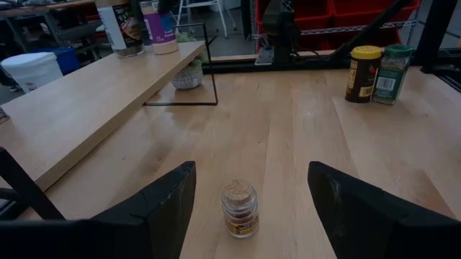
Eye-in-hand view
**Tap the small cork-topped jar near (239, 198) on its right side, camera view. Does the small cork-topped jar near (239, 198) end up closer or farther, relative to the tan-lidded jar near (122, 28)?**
closer

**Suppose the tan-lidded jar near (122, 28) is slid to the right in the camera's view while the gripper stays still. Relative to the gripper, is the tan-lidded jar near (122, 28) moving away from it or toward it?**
toward it

